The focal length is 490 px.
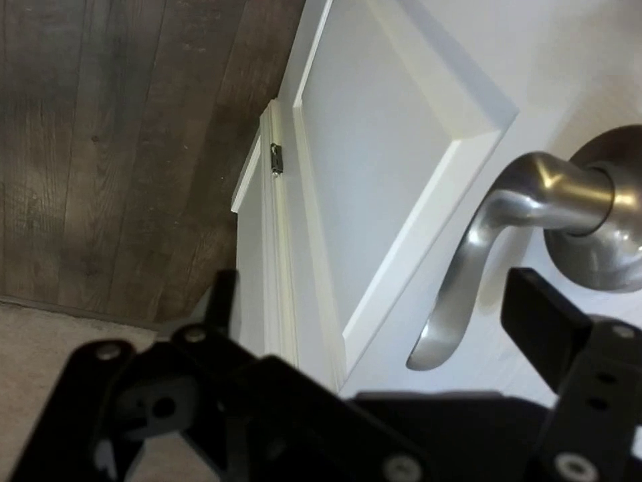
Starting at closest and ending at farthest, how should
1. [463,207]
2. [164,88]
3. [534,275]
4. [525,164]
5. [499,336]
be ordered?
1. [534,275]
2. [525,164]
3. [499,336]
4. [463,207]
5. [164,88]

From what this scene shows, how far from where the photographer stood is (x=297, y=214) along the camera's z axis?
733 mm

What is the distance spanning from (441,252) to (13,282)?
1503mm

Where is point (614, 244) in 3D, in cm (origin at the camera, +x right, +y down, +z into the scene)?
(10.7, 0.1, 18.8)

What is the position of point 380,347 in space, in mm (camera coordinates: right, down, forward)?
(46, 84, 390)

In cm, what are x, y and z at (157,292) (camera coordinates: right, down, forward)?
(-51.8, 16.2, 151.8)

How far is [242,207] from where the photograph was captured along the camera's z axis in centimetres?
121.6

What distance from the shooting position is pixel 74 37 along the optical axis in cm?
100.7

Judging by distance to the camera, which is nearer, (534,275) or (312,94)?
(534,275)

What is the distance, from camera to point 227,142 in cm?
120.7

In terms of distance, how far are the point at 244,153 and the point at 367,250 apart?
84.7cm

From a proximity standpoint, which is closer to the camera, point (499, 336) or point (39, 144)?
point (499, 336)

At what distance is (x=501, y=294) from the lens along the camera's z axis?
263 mm

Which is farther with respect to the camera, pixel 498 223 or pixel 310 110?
pixel 310 110

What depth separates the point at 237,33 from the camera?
1040 millimetres

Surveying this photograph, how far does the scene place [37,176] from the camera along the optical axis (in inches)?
47.53

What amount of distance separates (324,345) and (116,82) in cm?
87.0

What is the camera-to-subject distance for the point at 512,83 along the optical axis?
0.29 meters

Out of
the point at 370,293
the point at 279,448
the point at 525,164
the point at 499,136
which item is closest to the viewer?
the point at 279,448

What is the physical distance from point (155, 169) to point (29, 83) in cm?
33.3

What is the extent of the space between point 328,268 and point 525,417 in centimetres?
45.6

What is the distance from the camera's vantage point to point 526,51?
284 millimetres

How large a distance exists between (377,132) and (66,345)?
5.006ft
